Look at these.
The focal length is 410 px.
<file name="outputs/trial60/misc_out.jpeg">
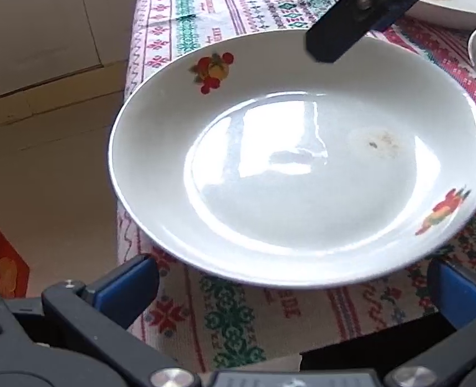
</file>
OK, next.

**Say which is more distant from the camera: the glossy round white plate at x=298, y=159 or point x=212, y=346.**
The glossy round white plate at x=298, y=159.

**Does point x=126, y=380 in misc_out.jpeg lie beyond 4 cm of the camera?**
Yes.

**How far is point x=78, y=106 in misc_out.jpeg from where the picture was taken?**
124.3 cm.

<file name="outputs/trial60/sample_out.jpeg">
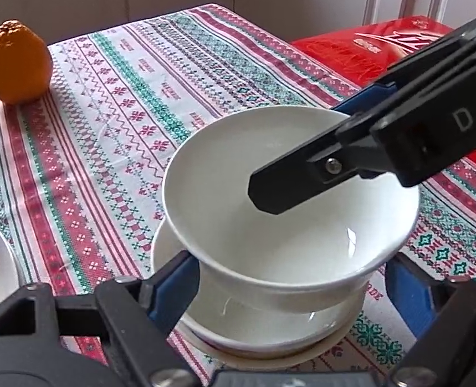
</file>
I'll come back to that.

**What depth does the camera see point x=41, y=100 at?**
41.9 cm.

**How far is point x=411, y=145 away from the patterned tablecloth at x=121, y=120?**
34.1 cm.

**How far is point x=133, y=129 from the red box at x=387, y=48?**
37.5 cm.

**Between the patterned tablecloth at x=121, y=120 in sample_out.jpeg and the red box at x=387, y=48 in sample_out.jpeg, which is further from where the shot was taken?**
The red box.

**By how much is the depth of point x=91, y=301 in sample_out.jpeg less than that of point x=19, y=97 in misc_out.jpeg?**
108.0 cm.

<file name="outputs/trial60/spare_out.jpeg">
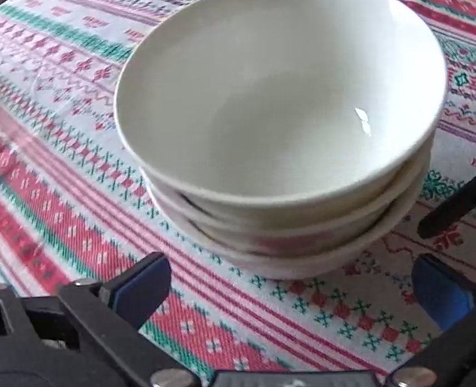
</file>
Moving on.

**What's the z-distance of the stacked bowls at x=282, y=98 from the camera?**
17.0 cm.

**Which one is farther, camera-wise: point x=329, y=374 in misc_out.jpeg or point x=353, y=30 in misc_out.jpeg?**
Point x=353, y=30 in misc_out.jpeg.

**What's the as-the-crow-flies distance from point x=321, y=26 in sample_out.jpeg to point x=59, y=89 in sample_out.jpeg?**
78.0 cm.

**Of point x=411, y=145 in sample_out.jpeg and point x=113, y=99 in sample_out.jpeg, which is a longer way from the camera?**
Point x=113, y=99 in sample_out.jpeg.

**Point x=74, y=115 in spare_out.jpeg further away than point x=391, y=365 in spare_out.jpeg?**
Yes.

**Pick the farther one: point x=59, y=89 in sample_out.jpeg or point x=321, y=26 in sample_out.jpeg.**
Point x=321, y=26 in sample_out.jpeg.

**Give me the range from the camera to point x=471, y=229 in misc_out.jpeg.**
16.9 cm.

